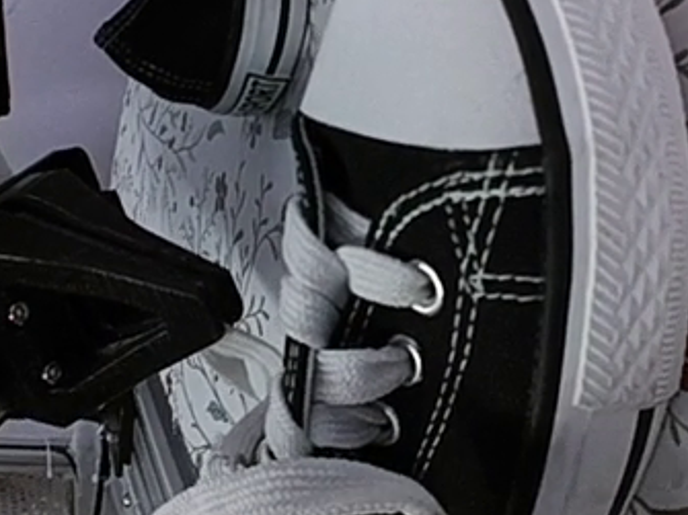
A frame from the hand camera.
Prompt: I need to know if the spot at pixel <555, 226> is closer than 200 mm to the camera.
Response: yes

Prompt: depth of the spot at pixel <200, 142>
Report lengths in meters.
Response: Depth: 0.360 m.

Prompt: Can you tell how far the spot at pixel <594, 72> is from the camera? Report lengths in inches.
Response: Maybe 3.5 in.

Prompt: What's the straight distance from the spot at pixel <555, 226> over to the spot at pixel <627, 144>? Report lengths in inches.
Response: 0.6 in

